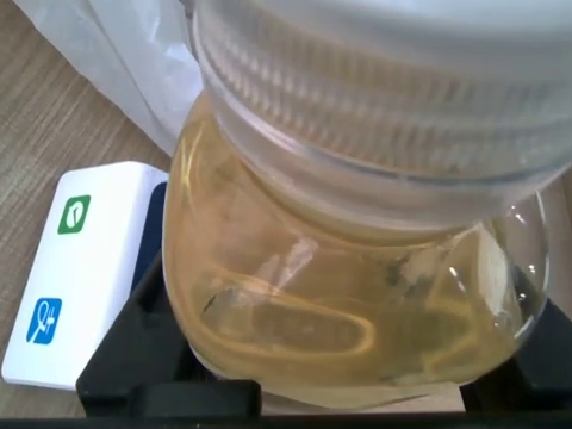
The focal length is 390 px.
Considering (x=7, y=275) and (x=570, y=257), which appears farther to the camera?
(x=570, y=257)

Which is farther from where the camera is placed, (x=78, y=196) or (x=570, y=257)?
(x=570, y=257)

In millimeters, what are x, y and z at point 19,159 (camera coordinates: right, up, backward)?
(-122, 25, -175)

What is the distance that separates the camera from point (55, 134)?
19.1cm

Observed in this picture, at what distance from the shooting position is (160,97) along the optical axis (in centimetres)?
18.8

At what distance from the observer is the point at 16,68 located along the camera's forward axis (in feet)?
0.59

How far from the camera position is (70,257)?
0.16 meters

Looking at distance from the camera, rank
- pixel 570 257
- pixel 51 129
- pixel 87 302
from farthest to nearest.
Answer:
pixel 570 257 → pixel 51 129 → pixel 87 302

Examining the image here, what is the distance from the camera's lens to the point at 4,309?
16.3 cm

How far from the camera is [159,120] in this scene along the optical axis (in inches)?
8.05

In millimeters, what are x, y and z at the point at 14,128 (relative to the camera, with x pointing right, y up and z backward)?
(-125, 40, -175)

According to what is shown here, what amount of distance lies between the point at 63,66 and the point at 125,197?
3.52 inches

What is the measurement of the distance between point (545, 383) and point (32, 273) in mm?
185

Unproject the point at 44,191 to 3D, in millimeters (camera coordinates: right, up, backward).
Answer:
(-115, 11, -183)

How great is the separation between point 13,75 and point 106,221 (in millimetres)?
85

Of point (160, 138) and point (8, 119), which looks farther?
point (160, 138)

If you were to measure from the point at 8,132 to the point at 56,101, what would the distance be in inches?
1.19

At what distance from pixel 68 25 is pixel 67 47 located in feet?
0.04

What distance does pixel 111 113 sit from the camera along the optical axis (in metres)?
0.22

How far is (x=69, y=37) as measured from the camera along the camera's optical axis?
182mm

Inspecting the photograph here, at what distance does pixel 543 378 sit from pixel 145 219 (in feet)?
0.48

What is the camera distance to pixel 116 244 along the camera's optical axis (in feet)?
0.52

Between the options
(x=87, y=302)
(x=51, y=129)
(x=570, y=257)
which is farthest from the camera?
(x=570, y=257)
